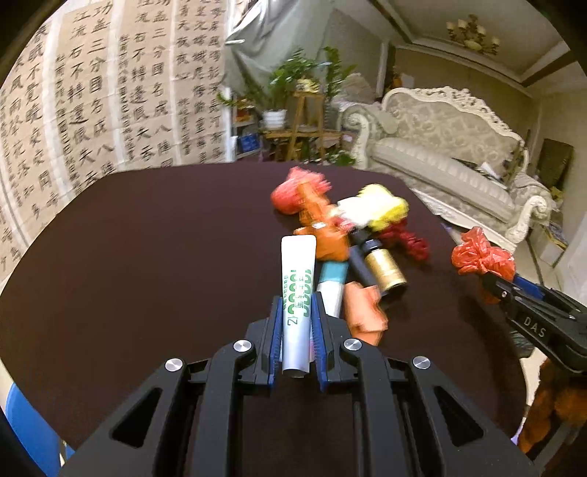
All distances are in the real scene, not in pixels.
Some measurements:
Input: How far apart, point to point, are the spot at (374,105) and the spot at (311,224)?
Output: approx 3.954 m
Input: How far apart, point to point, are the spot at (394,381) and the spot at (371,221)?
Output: approx 0.224 m
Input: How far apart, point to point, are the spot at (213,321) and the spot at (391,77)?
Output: approx 5.619 m
